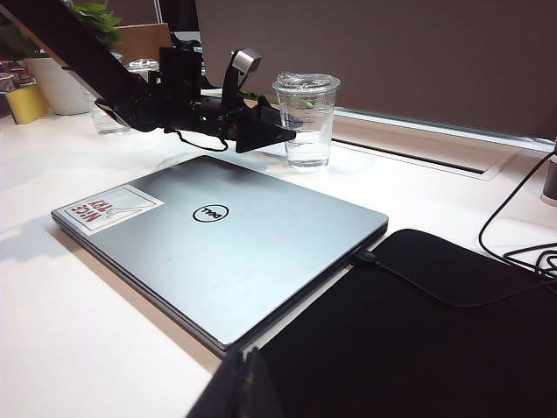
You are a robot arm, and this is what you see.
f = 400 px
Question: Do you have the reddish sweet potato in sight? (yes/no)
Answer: no

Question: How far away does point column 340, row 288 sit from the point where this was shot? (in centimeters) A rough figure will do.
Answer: 34 cm

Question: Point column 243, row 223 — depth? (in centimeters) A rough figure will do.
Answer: 42 cm

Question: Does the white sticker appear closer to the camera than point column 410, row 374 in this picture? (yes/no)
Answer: no

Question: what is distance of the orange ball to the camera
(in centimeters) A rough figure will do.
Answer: no orange ball in this image

